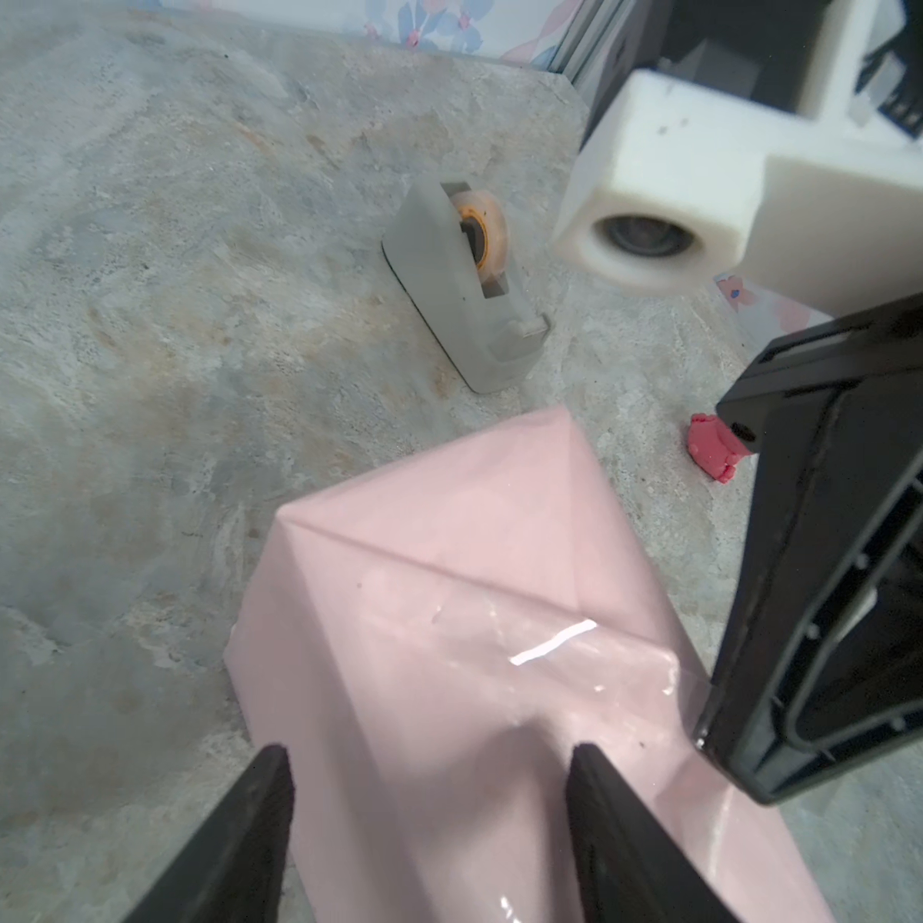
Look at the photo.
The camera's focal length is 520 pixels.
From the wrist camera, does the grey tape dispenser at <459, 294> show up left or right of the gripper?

right

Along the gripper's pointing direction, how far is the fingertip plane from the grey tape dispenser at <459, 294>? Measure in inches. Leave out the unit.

9.5

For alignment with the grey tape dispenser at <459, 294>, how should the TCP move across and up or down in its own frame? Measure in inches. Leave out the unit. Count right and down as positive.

(0.5, -1.5)

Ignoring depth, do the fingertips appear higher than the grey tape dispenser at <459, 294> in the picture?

no

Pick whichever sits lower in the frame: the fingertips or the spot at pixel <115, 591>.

the fingertips

